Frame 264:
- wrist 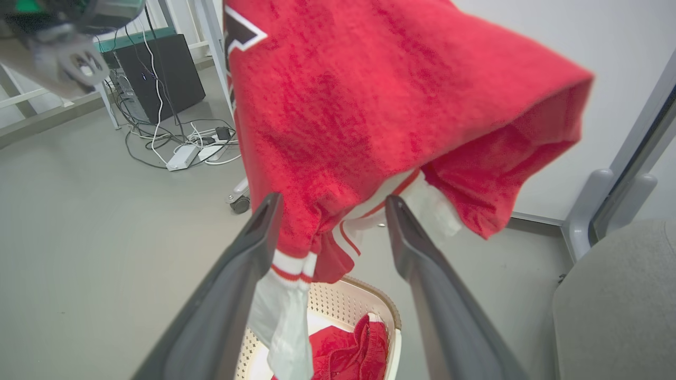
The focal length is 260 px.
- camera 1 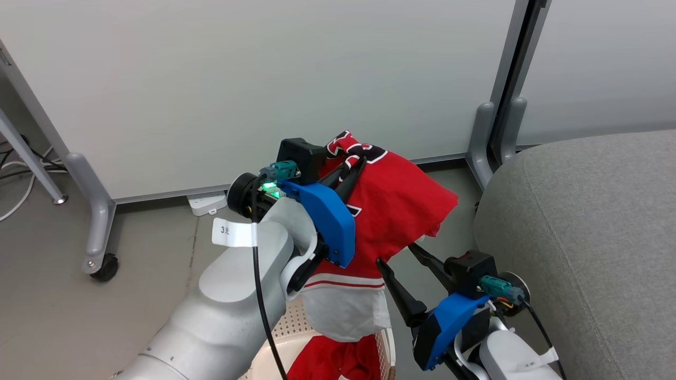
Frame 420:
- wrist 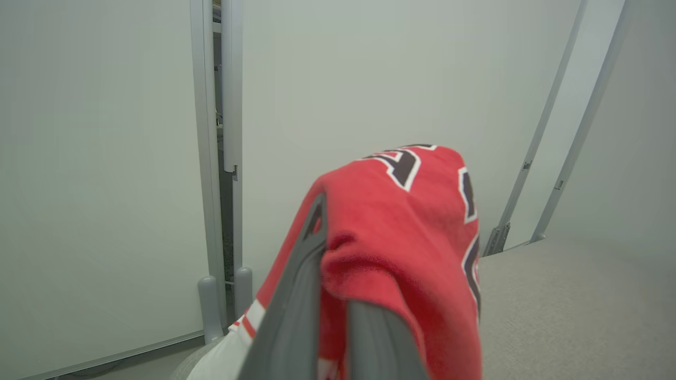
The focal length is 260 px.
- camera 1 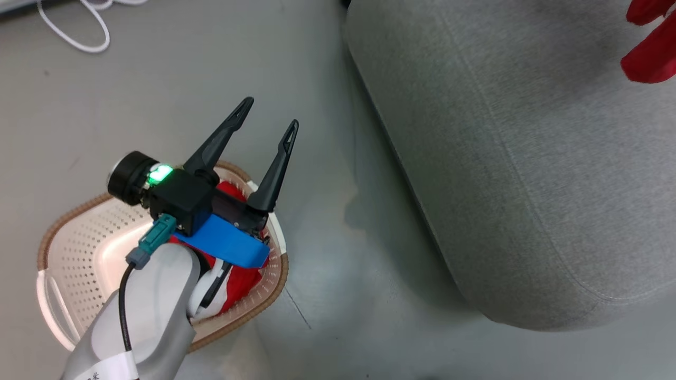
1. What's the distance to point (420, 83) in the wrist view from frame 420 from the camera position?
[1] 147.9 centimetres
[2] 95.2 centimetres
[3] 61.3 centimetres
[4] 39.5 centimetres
3
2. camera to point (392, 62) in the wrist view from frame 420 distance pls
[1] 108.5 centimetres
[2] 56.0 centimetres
2
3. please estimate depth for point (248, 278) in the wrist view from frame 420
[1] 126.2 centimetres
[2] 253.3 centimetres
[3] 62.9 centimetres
3
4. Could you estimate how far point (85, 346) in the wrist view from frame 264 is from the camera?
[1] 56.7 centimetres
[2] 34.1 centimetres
1
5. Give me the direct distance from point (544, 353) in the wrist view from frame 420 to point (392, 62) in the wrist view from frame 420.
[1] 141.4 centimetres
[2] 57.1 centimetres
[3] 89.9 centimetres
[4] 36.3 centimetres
2
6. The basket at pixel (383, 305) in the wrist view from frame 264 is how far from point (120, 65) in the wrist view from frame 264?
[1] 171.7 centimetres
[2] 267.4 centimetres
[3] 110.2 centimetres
1
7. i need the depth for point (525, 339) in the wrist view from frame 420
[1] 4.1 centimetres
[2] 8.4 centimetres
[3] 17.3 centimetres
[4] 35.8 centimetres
4
